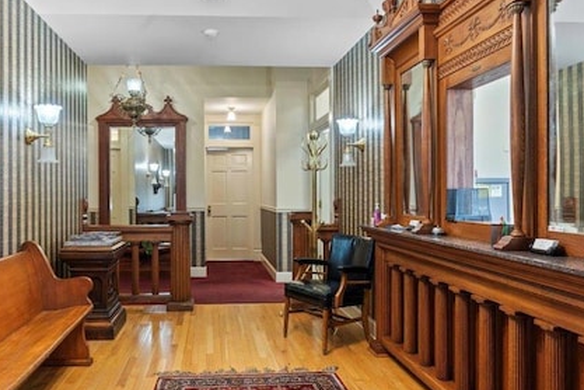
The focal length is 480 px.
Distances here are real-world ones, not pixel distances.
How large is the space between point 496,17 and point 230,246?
713 centimetres

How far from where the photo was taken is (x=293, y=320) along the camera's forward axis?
4776 millimetres

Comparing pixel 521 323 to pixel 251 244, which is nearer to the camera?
pixel 521 323

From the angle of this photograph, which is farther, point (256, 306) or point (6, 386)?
point (256, 306)

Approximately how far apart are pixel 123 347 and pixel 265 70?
5.13 m

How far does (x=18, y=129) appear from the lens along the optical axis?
3.42m

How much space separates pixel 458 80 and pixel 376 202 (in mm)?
1559

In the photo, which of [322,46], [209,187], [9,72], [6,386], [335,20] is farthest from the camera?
[209,187]

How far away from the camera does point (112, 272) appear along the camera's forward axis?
14.1ft

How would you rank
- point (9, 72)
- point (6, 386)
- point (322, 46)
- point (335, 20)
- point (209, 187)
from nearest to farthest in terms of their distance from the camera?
point (6, 386) → point (9, 72) → point (335, 20) → point (322, 46) → point (209, 187)

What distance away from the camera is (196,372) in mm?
3318

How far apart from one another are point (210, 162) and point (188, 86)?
220 centimetres

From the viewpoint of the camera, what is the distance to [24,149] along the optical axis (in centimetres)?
354

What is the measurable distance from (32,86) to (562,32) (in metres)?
3.64

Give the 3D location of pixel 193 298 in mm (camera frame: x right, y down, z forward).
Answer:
(-1211, 1261, 5736)

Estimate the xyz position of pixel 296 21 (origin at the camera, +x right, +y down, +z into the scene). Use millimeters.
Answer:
(23, -1503, 4160)

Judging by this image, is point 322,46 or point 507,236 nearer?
point 507,236

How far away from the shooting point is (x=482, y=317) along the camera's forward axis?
2.51 metres

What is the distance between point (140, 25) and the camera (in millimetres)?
4105

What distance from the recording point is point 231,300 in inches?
220

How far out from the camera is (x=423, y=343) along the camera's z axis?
127 inches

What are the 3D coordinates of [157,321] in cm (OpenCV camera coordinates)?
(-133, 125, 457)

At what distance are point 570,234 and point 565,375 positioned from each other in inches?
22.0
